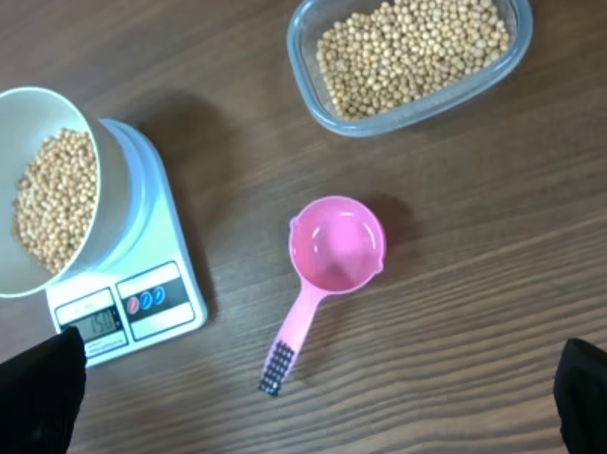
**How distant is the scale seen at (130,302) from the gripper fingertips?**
38.6 centimetres.

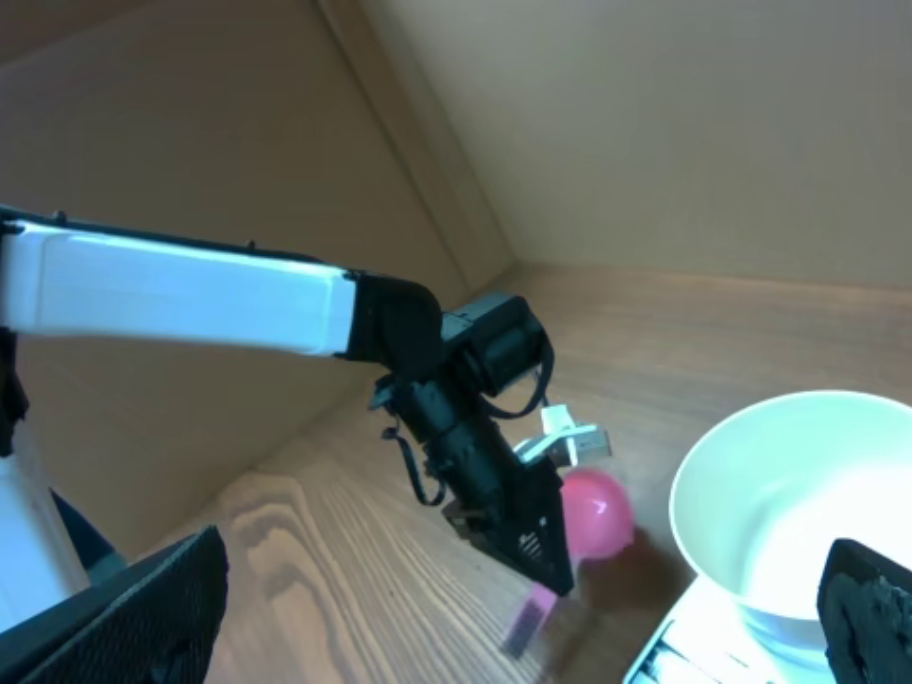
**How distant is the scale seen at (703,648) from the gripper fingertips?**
35.9 centimetres.

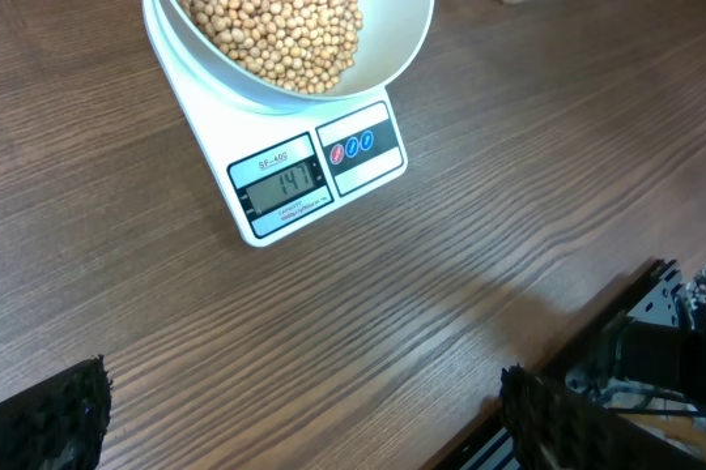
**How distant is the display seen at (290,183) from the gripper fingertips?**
21.8 centimetres.

